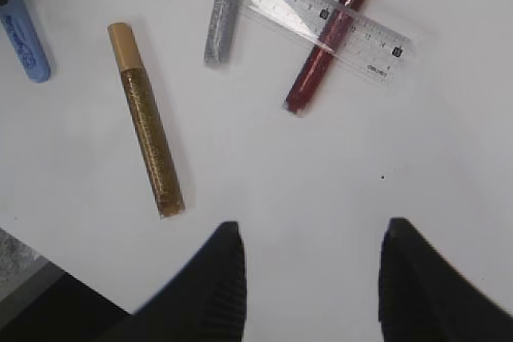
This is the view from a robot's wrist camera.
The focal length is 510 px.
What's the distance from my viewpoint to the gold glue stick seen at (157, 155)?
The gold glue stick seen at (157, 155) sits about 32.4 centimetres away.

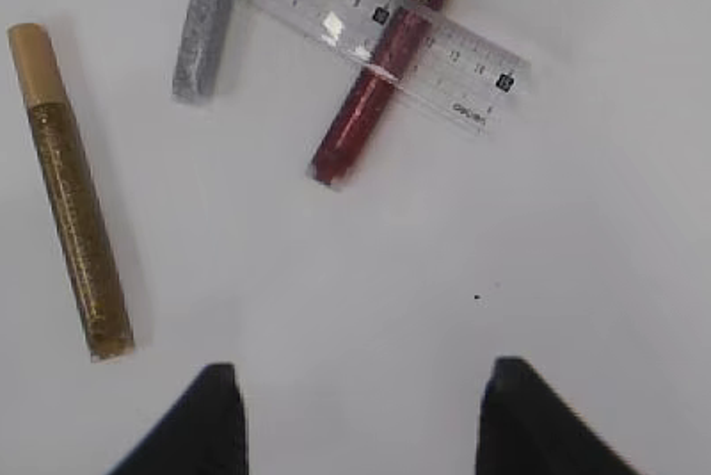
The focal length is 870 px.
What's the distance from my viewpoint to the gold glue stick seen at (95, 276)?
The gold glue stick seen at (95, 276) sits about 32.4 centimetres away.

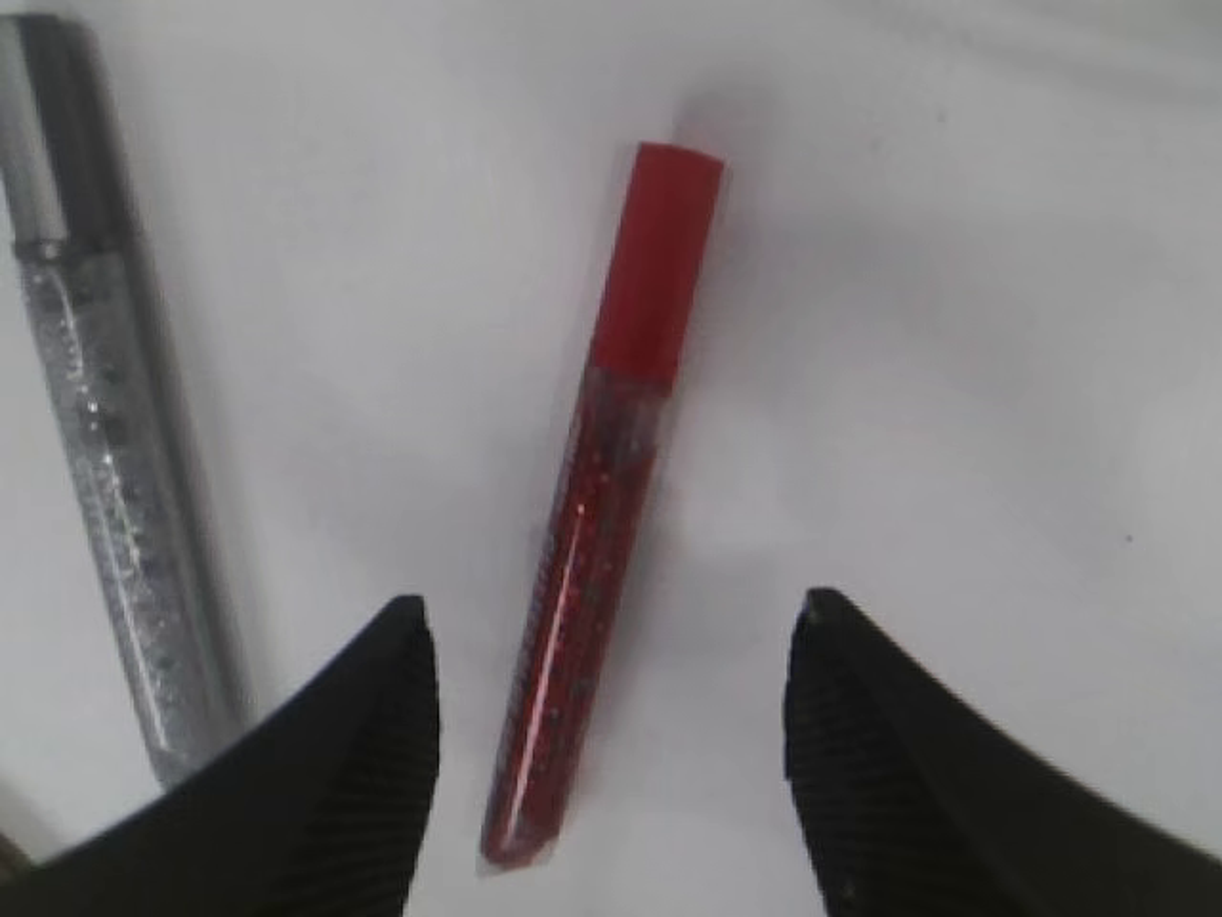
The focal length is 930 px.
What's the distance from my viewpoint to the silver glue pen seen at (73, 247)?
The silver glue pen seen at (73, 247) sits about 13.6 centimetres away.

